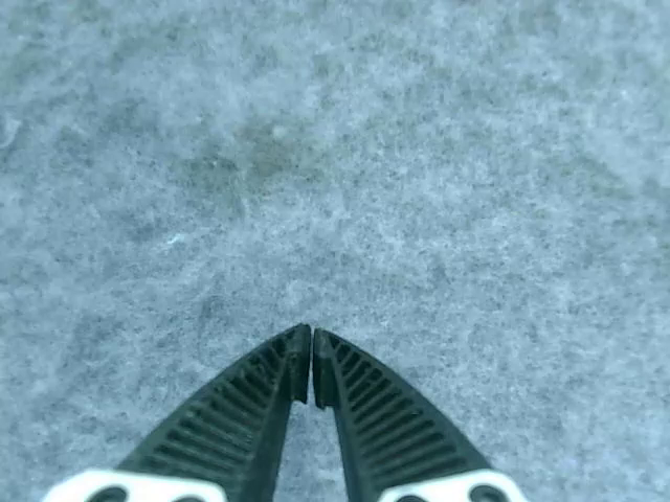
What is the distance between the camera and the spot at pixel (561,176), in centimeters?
The depth is 13.9 centimeters.

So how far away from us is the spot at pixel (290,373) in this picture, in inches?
Around 4.2 inches.

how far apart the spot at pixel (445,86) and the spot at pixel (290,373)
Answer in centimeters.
About 9.8 centimeters apart.

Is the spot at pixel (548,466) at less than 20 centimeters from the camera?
Yes.

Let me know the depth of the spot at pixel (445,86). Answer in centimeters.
Close to 14.6 centimeters.

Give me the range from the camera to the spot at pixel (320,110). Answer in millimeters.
Roughly 148 millimeters from the viewpoint.

